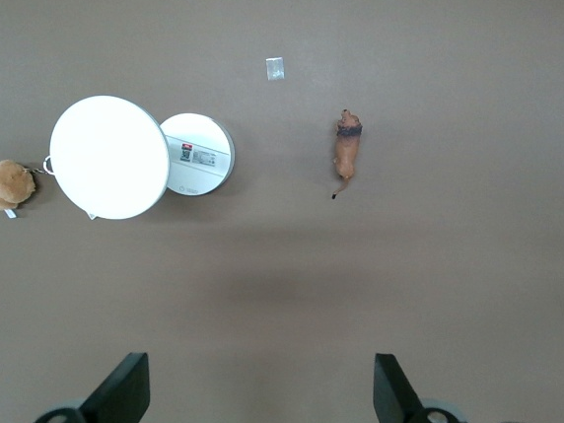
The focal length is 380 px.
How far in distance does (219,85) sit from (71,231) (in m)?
0.330

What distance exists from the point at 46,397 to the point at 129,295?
25.7 cm

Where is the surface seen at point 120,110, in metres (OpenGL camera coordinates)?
(-0.148, 0.092, -0.352)

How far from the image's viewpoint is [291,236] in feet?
1.960

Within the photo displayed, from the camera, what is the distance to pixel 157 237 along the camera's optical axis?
606 mm

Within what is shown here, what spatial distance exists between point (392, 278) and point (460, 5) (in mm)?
406

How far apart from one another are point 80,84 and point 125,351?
43.5cm

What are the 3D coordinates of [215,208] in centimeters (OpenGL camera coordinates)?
(-10.3, 0.4, -59.4)

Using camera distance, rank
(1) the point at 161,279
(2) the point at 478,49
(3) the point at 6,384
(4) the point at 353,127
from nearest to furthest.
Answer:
1. (4) the point at 353,127
2. (2) the point at 478,49
3. (1) the point at 161,279
4. (3) the point at 6,384

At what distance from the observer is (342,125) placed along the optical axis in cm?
50.4

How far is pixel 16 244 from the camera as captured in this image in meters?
0.618

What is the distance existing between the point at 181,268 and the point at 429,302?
402 millimetres

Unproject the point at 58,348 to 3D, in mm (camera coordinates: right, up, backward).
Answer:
(-382, -235, -650)

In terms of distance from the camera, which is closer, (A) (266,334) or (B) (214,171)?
(B) (214,171)

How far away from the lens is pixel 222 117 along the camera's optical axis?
56.9 cm

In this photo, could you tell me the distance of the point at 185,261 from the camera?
2.007ft

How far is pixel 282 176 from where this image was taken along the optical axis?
1.907ft

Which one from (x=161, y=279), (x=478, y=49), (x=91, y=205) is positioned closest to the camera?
(x=91, y=205)

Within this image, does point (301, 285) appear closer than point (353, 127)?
No

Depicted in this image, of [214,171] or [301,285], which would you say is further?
[301,285]

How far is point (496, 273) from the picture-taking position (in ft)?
1.952

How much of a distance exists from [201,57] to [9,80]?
29.0cm

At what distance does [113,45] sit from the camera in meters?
0.556
